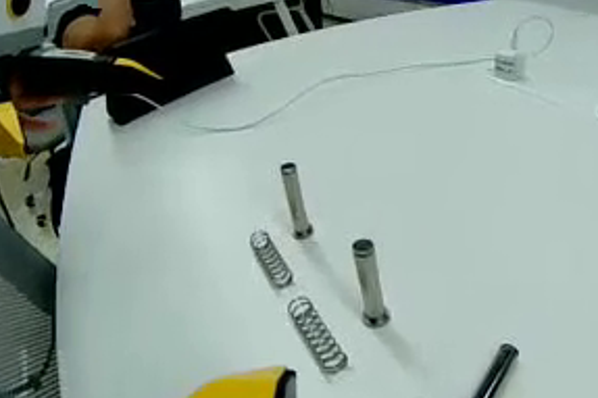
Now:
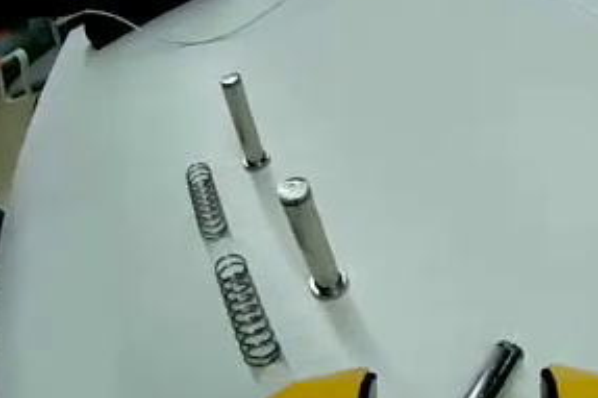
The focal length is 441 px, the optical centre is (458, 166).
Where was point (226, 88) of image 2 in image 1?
[284, 173]
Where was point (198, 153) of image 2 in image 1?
[256, 223]
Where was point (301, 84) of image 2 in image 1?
[328, 171]
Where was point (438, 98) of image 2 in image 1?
[441, 183]
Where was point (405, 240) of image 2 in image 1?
[429, 284]
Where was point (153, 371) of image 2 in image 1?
hidden
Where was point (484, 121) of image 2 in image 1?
[477, 200]
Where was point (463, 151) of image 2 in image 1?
[464, 222]
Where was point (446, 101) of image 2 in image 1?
[447, 184]
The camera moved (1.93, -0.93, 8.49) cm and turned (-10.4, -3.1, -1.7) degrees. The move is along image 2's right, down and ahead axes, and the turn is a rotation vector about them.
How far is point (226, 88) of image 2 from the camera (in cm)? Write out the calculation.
Same point in image 1: (284, 173)
Lens distortion: too large to triangulate
Depth ~ 20.2 cm
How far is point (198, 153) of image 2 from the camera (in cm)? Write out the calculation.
Same point in image 1: (256, 223)
Lens distortion: too large to triangulate
Depth ~ 24.8 cm
